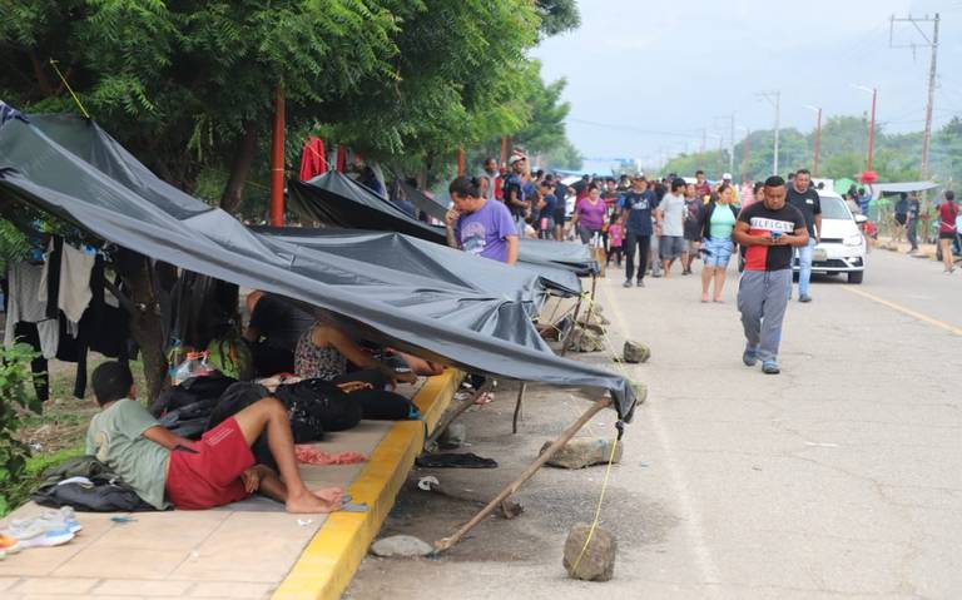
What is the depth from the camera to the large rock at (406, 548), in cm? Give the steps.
Edge pixels: (369, 548), (434, 548)
Real size parallel to the image plane ≈ 33.2 cm
Size in the image = 434 − 369 = 65 px
Focal length ≈ 1190 px
Distance from the camera = focal length × real size ÷ size in the image = 1190 × 33.2 ÷ 65 = 607.8 cm
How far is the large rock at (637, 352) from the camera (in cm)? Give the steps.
Edge pixels: (622, 352), (650, 352)
Real size parallel to the image plane ≈ 31.1 cm
Size in the image = 650 − 622 = 28 px
Distance from the camera = focal length × real size ÷ size in the image = 1190 × 31.1 ÷ 28 = 1321.8 cm
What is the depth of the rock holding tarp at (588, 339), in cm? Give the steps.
Edge pixels: (569, 339), (604, 340)
Real size parallel to the image plane ≈ 39.4 cm
Size in the image = √((604 − 569)² + (340 − 339)²) = 35 px
Distance from the camera = focal length × real size ÷ size in the image = 1190 × 39.4 ÷ 35 = 1339.6 cm
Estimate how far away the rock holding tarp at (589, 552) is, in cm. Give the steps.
Edge pixels: (589, 523), (589, 581)
Real size parallel to the image plane ≈ 27.9 cm
Size in the image = 581 − 523 = 58 px
Distance from the camera = focal length × real size ÷ size in the image = 1190 × 27.9 ÷ 58 = 572.4 cm
